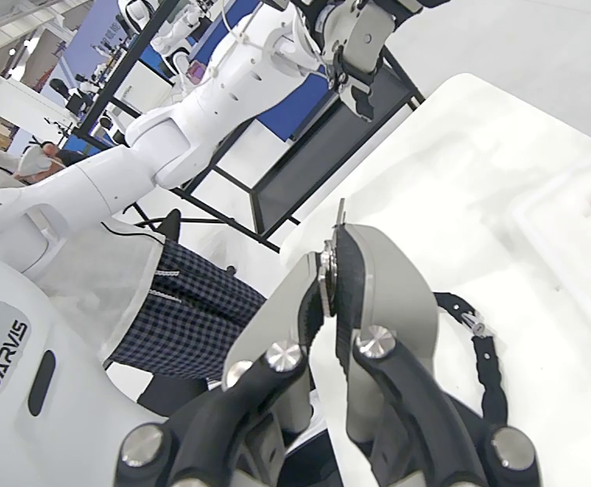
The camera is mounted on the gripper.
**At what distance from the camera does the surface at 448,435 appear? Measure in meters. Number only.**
0.06

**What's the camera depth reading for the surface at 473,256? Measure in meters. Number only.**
0.56

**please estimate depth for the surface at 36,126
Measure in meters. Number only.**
5.15

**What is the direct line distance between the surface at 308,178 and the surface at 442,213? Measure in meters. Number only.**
0.95

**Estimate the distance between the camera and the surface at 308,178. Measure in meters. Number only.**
1.54

